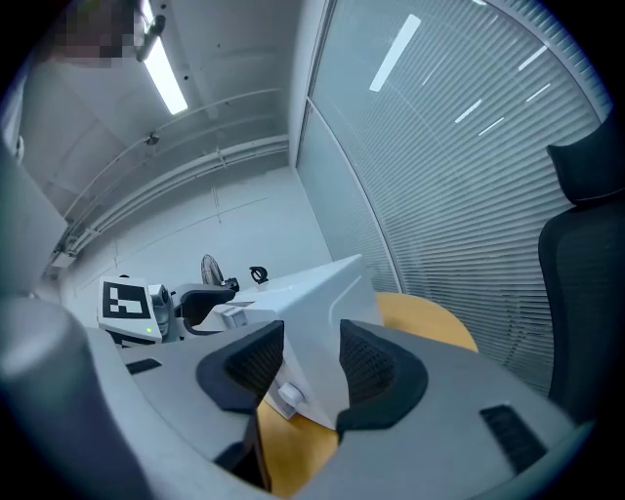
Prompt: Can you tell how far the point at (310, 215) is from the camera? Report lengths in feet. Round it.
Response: 7

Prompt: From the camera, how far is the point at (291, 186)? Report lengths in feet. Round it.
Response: 7

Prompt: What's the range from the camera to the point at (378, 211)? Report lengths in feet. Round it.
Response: 3

